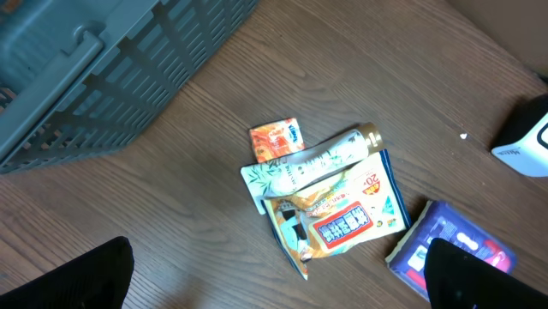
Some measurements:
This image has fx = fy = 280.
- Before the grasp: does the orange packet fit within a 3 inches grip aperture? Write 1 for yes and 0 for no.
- 1
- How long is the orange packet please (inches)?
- approximately 2.9 inches
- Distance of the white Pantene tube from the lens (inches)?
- approximately 16.2 inches
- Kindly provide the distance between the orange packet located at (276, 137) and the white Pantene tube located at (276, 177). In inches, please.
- approximately 2.3 inches
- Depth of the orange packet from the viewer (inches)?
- approximately 16.4 inches
